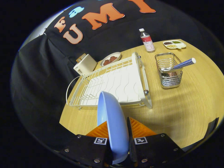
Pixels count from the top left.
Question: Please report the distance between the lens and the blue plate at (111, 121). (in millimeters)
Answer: Around 86 millimeters.

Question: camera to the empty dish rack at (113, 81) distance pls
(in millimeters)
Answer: The empty dish rack at (113, 81) sits about 398 millimeters away.

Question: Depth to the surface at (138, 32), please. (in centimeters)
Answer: Around 49.2 centimeters.

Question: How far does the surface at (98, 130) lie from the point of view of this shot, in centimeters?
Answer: I'd say 9.0 centimeters.

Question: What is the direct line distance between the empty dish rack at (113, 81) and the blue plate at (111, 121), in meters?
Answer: It comes to 0.320 meters.

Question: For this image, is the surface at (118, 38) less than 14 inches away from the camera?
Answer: no

